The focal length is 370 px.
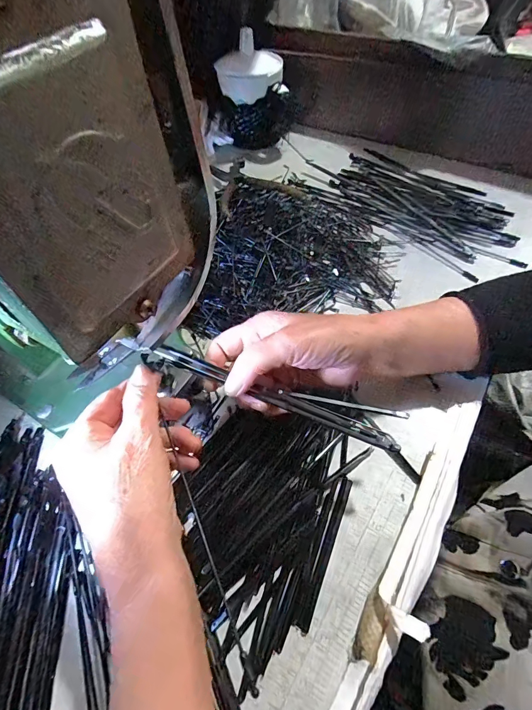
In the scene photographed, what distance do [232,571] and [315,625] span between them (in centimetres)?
6.2

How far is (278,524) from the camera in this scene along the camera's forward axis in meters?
0.264

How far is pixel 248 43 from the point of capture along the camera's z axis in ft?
1.578

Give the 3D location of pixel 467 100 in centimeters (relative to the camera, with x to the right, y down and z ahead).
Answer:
(25.7, -32.4, 47.0)

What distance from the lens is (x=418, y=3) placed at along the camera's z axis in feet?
1.739

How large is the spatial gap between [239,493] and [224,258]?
0.241 meters

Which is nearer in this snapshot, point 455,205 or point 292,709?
point 292,709

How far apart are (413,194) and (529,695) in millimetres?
460

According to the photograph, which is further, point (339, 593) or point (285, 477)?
point (285, 477)

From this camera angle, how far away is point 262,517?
268mm

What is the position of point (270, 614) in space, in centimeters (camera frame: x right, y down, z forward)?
(0.3, 16.7, 23.8)

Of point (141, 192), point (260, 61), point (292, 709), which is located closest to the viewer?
point (141, 192)

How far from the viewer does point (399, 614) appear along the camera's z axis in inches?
8.58

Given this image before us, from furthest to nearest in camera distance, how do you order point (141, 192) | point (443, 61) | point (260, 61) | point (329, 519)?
point (260, 61)
point (443, 61)
point (329, 519)
point (141, 192)

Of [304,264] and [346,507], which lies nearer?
[346,507]

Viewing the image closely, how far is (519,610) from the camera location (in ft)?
0.730

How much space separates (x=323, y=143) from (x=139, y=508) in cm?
55.9

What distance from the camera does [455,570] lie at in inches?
10.23

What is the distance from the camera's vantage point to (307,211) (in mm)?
450

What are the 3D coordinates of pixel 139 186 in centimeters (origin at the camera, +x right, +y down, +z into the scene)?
(-5.3, -7.1, 15.5)

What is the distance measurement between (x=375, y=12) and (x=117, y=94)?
2.006 feet

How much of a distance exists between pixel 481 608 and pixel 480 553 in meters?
0.033

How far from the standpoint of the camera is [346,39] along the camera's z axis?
493mm
